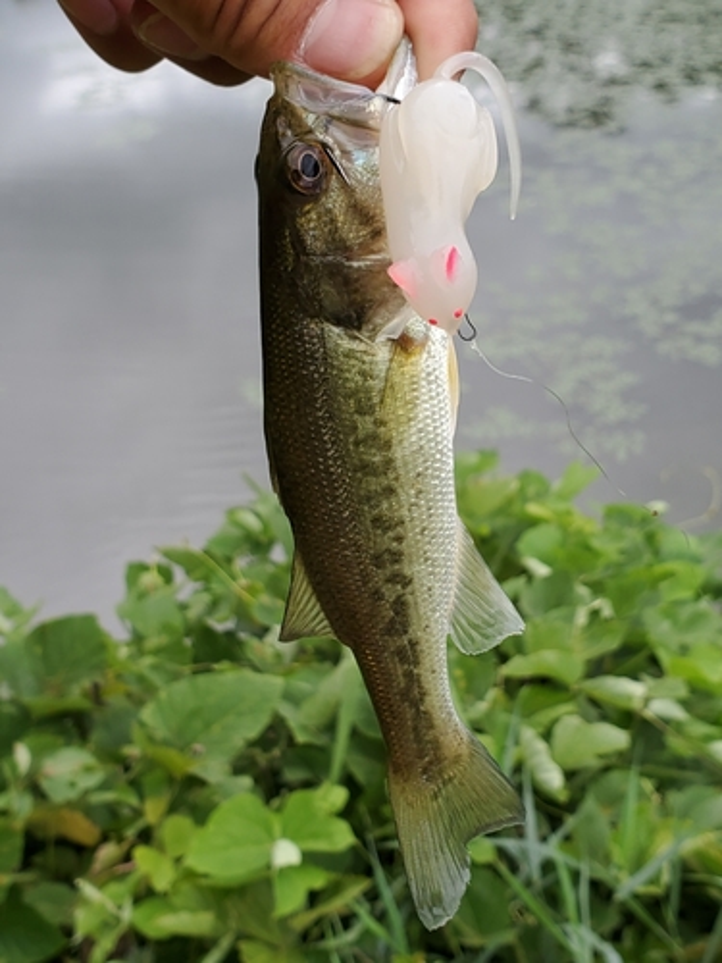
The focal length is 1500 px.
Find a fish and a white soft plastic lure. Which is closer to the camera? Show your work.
Fish: pixel (372, 467), depth ≈ 37.3 cm
White soft plastic lure: pixel (441, 185), depth ≈ 32.7 cm
Comparison: 32.7 < 37.3
Closer: white soft plastic lure
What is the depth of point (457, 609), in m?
0.398
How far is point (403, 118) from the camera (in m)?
0.332
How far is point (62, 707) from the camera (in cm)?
55.1
